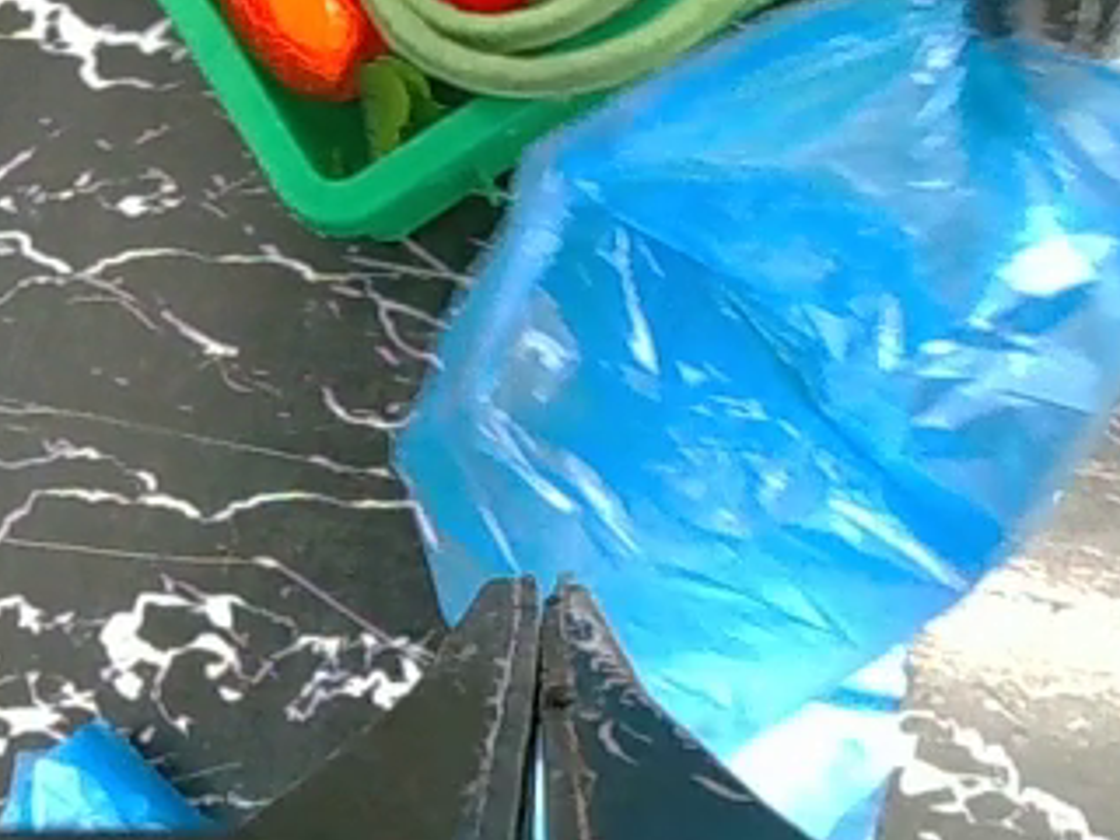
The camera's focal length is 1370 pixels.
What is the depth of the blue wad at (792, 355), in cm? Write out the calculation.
Physical span ≈ 8.2 cm
Edges: (515, 199), (1048, 500)
Apparent span = √((1048 − 515)² + (500 − 199)²) = 612 px
Depth = focal length × physical span ÷ apparent span = 1370 × 8.2 ÷ 612 = 18.4 cm
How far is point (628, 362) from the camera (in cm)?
17.2
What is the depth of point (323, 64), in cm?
37.9
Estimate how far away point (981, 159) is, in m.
0.18
